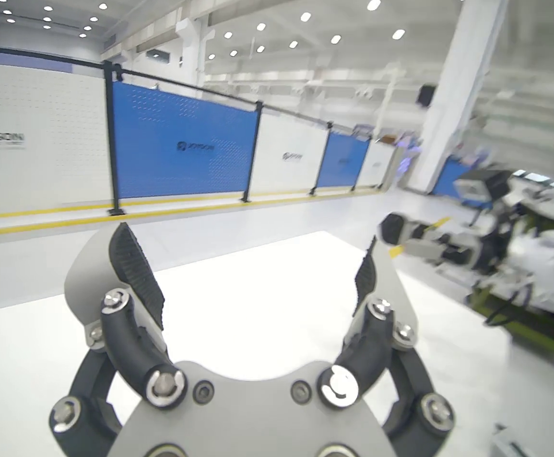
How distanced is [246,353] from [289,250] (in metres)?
0.382

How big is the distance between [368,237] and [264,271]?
7.832 feet

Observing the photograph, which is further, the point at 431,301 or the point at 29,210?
the point at 29,210

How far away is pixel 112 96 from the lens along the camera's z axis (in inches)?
60.64

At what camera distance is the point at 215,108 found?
6.972ft

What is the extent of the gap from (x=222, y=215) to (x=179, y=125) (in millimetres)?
889

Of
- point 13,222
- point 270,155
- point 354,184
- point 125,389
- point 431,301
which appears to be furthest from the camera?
point 354,184

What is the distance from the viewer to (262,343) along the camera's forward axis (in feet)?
1.264

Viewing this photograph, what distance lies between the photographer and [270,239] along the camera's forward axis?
2070 millimetres

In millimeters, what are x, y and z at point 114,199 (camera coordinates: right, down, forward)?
(-1365, -248, 1815)

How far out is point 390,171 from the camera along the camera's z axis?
5.302m

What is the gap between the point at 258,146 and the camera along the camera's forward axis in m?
2.679

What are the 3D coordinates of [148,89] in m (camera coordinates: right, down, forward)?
(-0.998, -1.083, 1.685)

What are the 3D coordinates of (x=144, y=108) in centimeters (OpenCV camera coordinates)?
(-104.6, -95.7, 171.8)

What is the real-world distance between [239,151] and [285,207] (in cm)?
86.8

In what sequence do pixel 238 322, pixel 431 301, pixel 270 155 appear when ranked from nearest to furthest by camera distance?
pixel 238 322 < pixel 431 301 < pixel 270 155

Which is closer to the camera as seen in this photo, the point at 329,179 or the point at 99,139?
the point at 99,139

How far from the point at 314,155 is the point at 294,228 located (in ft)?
5.066

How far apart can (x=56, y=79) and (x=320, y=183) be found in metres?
3.359

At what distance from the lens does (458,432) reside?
314mm

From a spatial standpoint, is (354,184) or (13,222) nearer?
(13,222)

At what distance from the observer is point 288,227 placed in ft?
7.887

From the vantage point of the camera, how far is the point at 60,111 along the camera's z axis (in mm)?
1364
